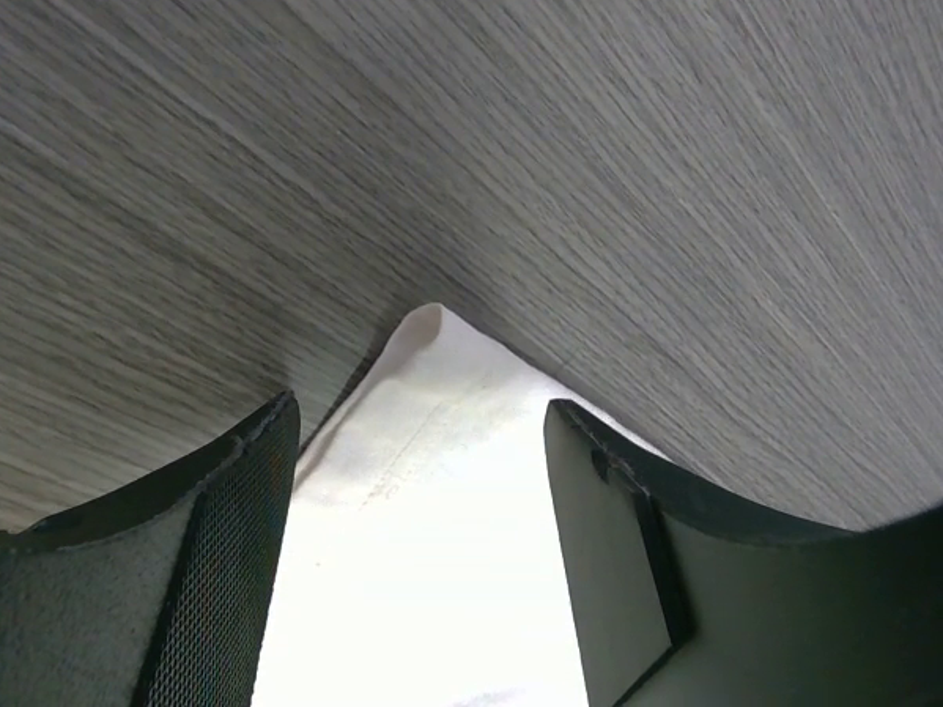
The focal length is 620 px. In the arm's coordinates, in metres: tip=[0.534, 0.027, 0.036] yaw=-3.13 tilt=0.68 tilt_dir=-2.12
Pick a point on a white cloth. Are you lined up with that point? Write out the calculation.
White cloth: pixel (424, 592)
Going straight down, the gripper lands at: (400, 381)
Error right in the image ~ 0.007 m
Error up in the image ~ -0.074 m
Image right, in the arm's axes = (cos(yaw), sin(yaw)) = (cos(-3.13), sin(-3.13)) = (-1.000, -0.012)
Image up, in the arm's axes = (-sin(yaw), cos(yaw)) = (0.012, -1.000)
Move = error right * image right + error up * image up = 0.007 * (-1.000, -0.012) + (-0.074) * (0.012, -1.000) = (-0.008, 0.074) m
Goal = tip + move = (0.534, 0.027) + (-0.008, 0.074) = (0.526, 0.101) m
Distance to move = sqrt((-0.008)**2 + 0.074**2) = 0.074 m
Lined up (within 0.02 m)? 0.074 >= 0.02, so no
